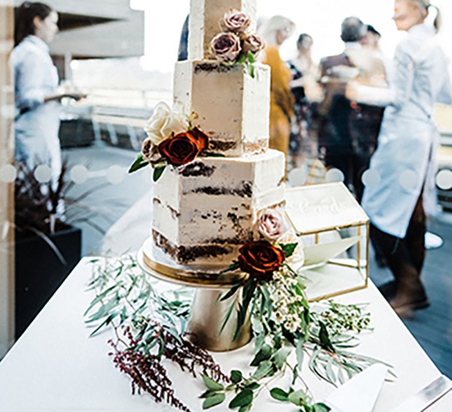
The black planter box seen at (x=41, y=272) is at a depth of 105.4 inches.
